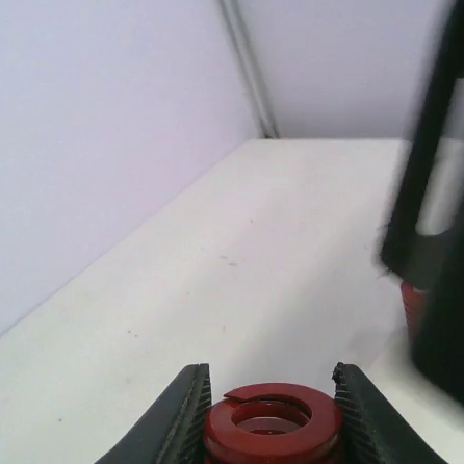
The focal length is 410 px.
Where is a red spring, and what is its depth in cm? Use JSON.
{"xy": [273, 440], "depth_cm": 7.8}
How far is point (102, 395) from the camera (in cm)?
37.3
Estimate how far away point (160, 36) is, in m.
0.59
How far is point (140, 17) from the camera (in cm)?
56.7
